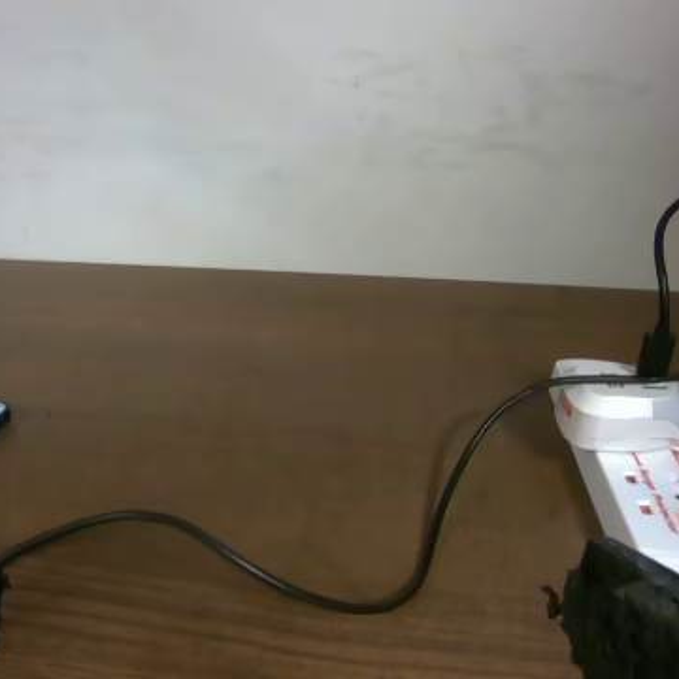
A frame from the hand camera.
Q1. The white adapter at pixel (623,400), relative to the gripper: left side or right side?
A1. I'd say right.

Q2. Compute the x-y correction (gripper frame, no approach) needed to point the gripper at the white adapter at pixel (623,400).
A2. It's 184 mm right and 99 mm down in the gripper's frame.

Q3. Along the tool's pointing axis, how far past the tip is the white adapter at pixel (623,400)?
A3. Looks like 220 mm.

